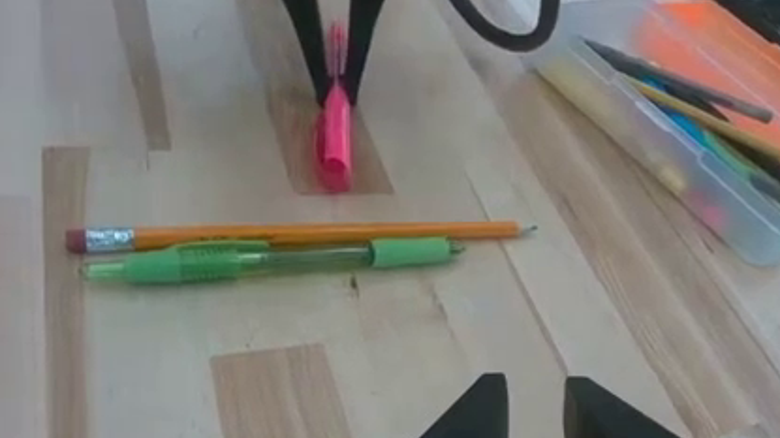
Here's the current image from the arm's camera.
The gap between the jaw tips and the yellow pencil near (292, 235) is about 15.6 cm.
